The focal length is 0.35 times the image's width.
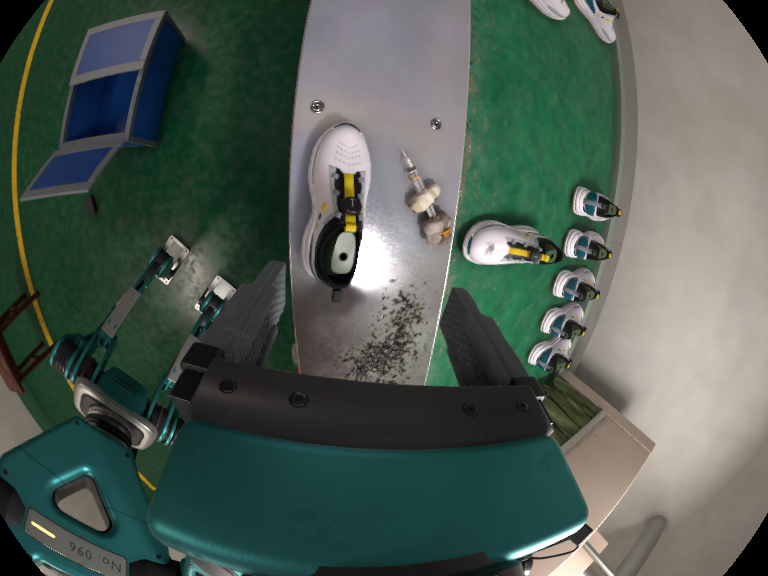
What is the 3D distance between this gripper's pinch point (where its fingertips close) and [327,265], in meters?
0.17

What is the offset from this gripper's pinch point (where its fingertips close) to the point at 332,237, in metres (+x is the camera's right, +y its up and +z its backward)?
(-0.048, 0.061, -0.141)

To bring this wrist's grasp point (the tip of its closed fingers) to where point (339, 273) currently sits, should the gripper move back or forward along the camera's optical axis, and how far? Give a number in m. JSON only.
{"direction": "forward", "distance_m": 0.155}

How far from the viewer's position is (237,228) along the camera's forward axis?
983 millimetres

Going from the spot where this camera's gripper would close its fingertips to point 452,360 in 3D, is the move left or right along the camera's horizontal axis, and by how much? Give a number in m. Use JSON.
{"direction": "right", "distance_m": 0.045}

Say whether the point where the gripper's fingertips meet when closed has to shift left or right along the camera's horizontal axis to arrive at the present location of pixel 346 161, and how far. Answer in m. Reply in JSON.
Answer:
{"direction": "left", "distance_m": 0.036}

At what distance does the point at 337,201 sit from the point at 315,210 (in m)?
0.07

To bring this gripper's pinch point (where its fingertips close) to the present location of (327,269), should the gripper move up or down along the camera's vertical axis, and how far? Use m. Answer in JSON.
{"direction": "up", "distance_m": 0.026}

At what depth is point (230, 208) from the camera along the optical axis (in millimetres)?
940

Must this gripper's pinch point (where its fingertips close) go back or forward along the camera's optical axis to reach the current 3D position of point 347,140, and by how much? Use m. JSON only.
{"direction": "forward", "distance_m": 0.140}

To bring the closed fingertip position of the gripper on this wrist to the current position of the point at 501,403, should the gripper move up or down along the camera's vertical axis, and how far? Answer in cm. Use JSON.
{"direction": "down", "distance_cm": 2.8}

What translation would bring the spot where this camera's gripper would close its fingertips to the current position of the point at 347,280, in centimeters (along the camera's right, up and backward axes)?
(-3.4, 1.3, -16.1)

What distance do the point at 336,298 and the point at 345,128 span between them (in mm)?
213

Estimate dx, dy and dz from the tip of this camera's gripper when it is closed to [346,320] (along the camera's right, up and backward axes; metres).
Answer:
(-0.055, -0.051, -0.301)

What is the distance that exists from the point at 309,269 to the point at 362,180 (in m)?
0.14

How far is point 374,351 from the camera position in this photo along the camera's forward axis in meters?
0.50

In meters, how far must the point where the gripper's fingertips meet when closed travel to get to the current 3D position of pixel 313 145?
0.28

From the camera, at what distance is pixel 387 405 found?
0.198 feet

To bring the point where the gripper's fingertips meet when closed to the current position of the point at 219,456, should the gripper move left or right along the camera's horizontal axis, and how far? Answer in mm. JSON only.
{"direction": "left", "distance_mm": 22}

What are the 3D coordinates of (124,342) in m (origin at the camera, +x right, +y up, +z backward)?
(-1.362, -0.286, -0.917)
